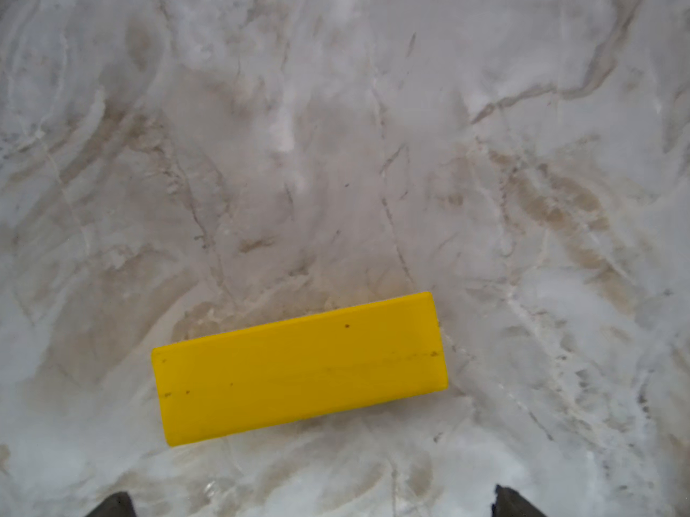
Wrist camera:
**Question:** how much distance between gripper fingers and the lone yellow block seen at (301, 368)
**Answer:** Around 0.037 meters.

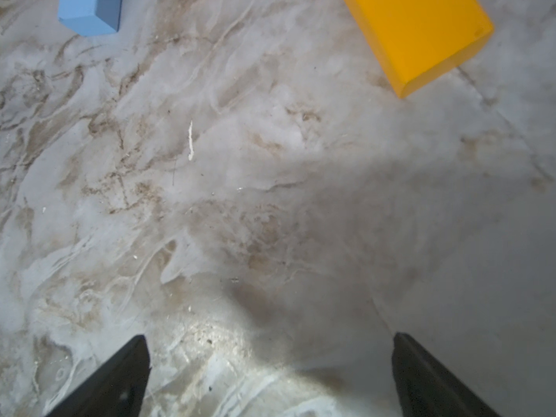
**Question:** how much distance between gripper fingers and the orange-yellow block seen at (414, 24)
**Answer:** Around 0.116 meters.

